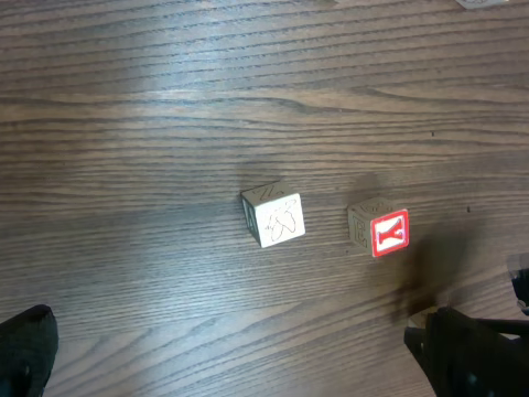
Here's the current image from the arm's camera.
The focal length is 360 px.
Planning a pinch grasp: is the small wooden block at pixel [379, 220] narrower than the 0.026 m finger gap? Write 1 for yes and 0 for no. 0
